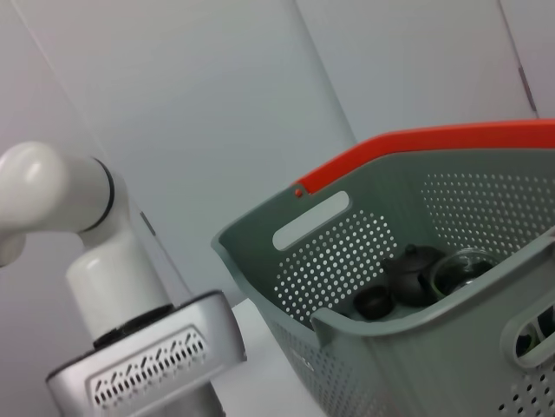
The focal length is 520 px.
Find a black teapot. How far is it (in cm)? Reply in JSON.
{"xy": [408, 271], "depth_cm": 58.0}
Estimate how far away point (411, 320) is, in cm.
26.8
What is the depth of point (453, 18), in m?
0.534
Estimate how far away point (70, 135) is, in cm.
75.0
